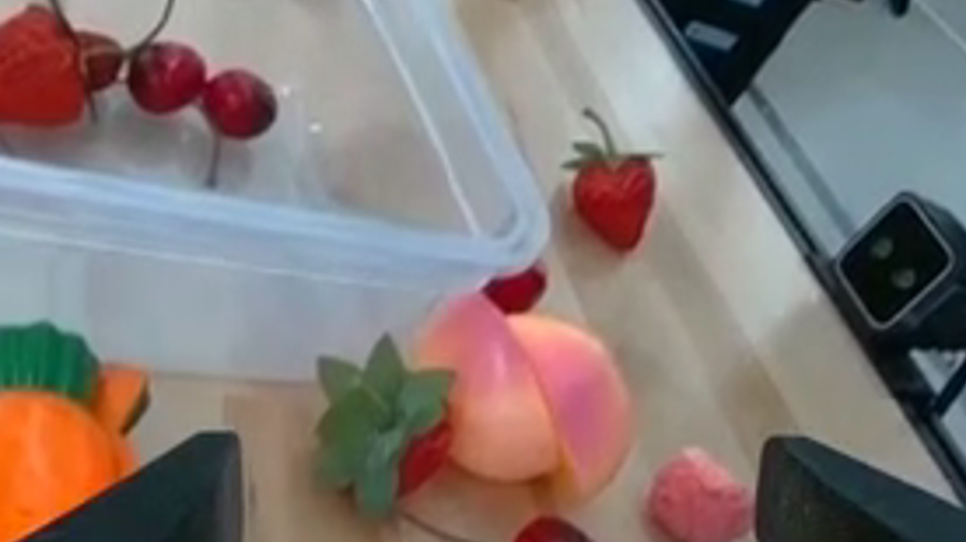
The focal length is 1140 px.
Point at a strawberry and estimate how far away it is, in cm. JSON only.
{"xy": [614, 187], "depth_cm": 42.3}
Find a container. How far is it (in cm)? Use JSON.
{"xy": [288, 274], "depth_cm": 27.1}
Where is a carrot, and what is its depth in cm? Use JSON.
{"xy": [29, 449], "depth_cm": 20.6}
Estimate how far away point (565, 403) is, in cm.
28.4
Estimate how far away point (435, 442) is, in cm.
27.4
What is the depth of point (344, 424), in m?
0.267
